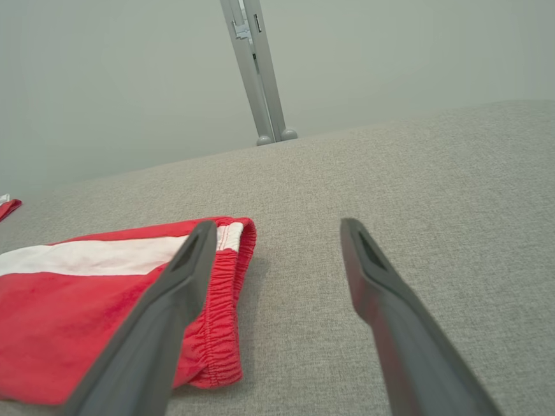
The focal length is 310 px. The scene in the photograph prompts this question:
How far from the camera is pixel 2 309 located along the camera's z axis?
9.23 inches

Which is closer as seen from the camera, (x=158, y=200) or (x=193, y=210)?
(x=193, y=210)

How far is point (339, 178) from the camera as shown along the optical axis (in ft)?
1.055

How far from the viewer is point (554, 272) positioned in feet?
0.649

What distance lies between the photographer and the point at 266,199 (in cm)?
31.7

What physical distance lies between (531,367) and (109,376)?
19.9cm

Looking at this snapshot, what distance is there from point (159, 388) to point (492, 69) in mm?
850

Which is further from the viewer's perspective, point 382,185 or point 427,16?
point 427,16

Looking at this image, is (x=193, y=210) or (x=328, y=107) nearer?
(x=193, y=210)

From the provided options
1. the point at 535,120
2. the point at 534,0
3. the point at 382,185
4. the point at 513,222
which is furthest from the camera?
the point at 534,0

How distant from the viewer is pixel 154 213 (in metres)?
0.337

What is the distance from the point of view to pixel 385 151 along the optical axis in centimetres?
35.2

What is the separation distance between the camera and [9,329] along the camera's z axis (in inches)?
8.60

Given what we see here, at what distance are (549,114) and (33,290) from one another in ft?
1.743

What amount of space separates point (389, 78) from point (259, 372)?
0.674 meters

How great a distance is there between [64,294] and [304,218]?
20.6 centimetres

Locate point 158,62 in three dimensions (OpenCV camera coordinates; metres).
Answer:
(-0.252, -0.310, 0.653)

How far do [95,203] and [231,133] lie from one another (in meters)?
0.416

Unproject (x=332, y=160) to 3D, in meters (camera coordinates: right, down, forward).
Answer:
(0.062, -0.054, 0.356)

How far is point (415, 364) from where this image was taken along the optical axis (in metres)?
0.062

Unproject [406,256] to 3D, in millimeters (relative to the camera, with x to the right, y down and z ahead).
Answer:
(93, 35, 230)

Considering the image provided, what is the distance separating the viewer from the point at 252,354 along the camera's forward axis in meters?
0.199

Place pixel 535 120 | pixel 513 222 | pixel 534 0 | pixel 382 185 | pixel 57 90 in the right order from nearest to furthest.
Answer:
pixel 513 222 → pixel 382 185 → pixel 535 120 → pixel 534 0 → pixel 57 90
